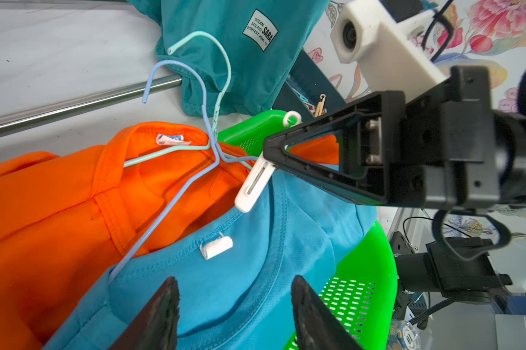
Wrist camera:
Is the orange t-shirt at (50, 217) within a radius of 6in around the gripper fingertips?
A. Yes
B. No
A
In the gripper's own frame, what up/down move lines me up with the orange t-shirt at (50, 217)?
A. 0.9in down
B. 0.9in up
B
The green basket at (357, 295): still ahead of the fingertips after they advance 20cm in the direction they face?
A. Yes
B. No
B
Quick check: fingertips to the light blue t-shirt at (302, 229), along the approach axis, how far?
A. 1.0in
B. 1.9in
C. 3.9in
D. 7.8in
C
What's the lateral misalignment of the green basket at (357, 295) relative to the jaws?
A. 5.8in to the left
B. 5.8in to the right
B
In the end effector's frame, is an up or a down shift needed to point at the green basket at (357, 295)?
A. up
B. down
B
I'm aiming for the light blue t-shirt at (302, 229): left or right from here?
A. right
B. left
A
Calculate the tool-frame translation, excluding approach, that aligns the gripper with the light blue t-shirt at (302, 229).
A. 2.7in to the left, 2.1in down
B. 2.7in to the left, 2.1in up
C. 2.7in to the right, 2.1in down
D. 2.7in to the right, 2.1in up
C
